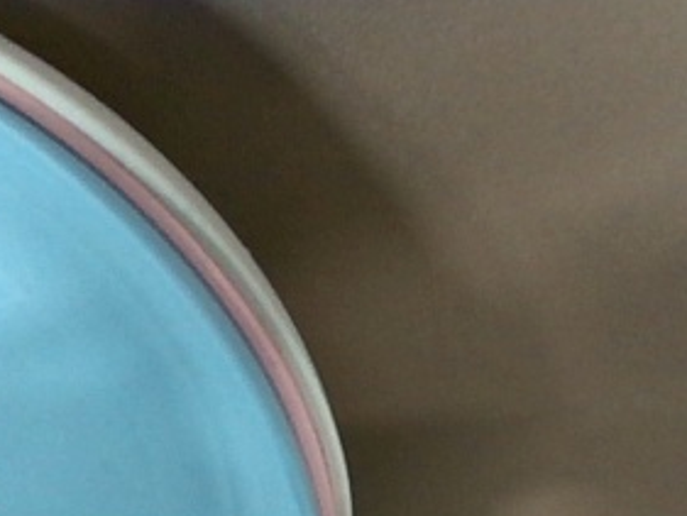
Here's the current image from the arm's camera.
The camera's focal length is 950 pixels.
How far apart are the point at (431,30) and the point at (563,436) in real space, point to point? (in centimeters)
8.1 cm
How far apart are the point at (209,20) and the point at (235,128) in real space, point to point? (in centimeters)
1.8 cm
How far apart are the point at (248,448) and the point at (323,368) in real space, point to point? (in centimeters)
2.7 cm
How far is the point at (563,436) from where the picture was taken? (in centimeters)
18.1 cm
